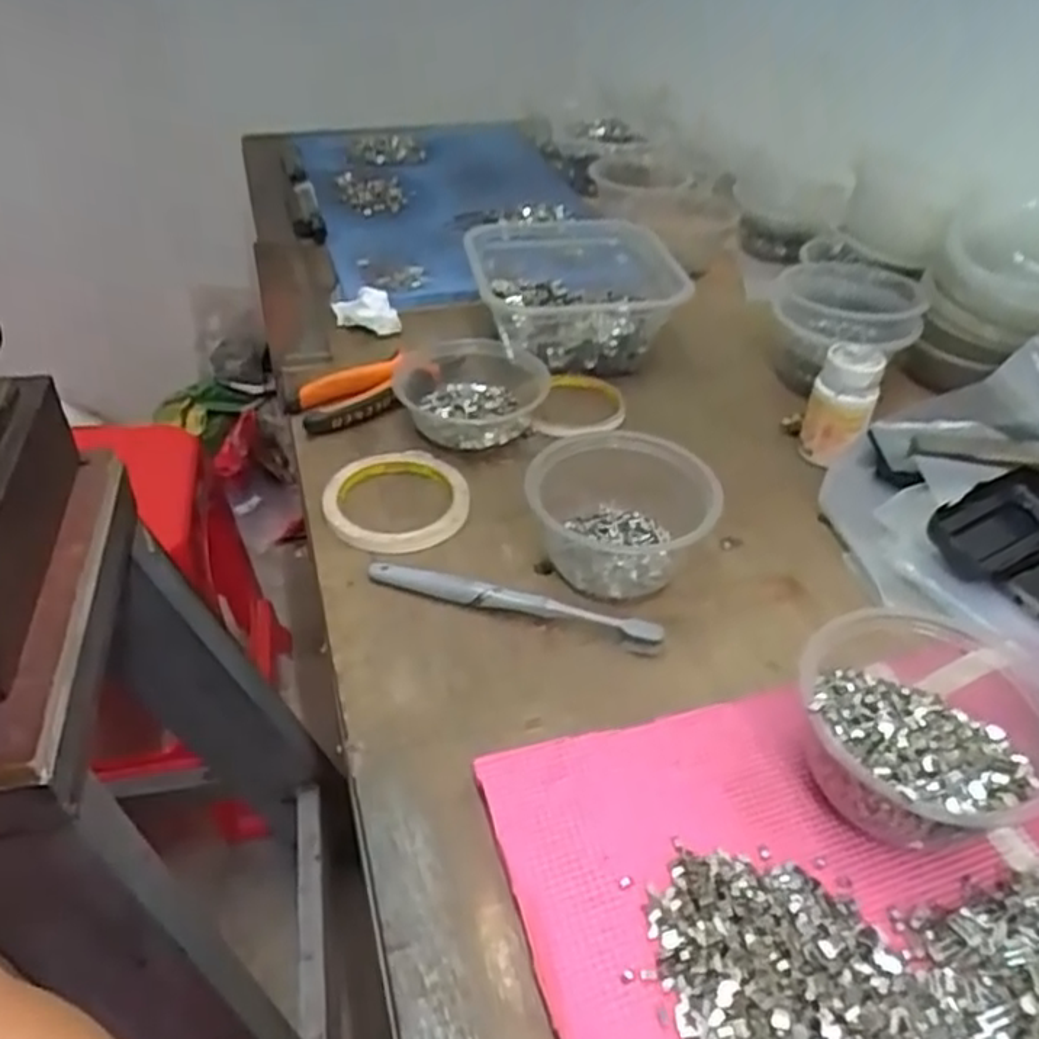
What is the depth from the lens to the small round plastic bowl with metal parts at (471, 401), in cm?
66.7
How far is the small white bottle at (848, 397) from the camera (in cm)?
62.1
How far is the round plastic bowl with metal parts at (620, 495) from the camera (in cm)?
53.8
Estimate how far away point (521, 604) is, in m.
0.505
